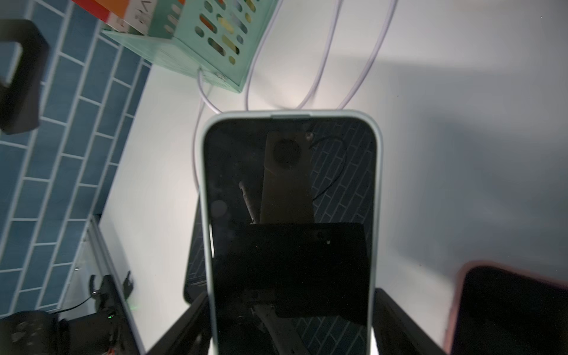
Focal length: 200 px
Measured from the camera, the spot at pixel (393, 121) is 16.1cm away.
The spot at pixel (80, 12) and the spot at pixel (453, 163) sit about 62.0cm from each other.
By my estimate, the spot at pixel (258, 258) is 8.0cm from the camera.
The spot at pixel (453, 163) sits 13.6cm from the camera.
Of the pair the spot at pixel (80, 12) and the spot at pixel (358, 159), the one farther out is the spot at pixel (80, 12).
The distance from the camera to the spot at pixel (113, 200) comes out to 46.0cm.
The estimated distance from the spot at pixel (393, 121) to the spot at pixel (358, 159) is 10.8cm.
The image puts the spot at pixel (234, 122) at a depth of 7.6cm.
